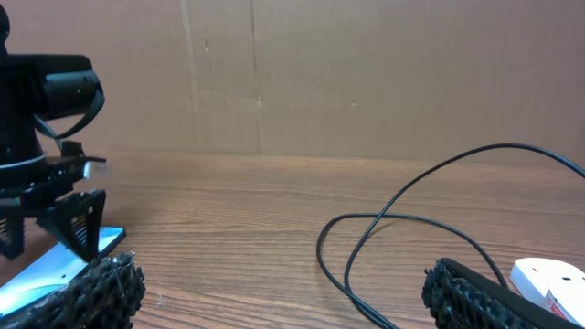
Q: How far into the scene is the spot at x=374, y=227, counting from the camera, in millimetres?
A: 410 millimetres
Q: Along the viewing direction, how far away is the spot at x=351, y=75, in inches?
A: 22.1 inches
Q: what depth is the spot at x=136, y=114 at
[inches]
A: 26.2 inches
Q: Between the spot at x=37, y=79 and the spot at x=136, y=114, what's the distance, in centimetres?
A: 38.6 centimetres
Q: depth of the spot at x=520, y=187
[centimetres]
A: 49.1 centimetres
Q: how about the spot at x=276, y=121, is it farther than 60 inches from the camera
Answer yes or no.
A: No
